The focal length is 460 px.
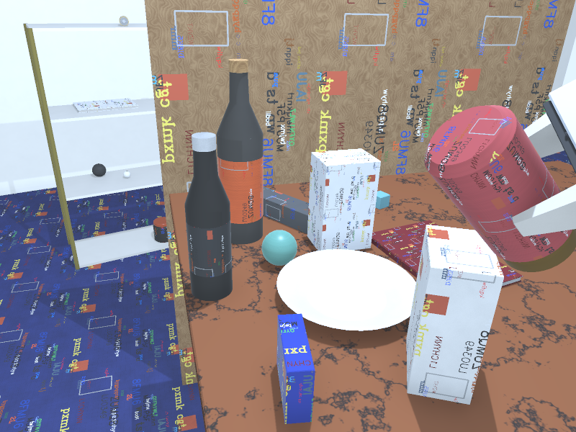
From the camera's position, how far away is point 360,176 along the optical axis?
0.73m

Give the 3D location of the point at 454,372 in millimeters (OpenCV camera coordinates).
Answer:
(174, 164, 482)

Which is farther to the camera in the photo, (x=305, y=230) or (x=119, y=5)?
(x=119, y=5)

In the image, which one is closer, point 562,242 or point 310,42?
point 562,242

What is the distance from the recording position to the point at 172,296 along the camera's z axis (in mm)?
1761

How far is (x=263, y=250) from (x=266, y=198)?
18.9cm

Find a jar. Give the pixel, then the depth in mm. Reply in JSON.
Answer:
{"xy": [497, 183], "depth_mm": 287}

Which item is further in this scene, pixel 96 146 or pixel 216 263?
pixel 96 146

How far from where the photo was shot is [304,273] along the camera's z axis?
0.70 meters

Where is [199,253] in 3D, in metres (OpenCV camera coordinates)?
(-0.118, 0.050, 0.619)

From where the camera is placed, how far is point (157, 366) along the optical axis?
1.43 m

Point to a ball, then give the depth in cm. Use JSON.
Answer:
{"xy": [279, 248], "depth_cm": 70.8}

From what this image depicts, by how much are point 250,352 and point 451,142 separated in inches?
14.47

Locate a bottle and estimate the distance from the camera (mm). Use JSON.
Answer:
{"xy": [241, 158], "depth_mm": 734}

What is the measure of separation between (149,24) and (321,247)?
1.909 feet

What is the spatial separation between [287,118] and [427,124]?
389 millimetres

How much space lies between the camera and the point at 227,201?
2.005 feet

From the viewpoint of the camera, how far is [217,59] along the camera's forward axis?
3.296 ft

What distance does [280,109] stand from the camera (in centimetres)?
109.2

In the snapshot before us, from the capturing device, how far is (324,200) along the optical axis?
2.399ft

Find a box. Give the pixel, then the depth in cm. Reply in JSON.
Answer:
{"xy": [294, 369], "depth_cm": 44.0}
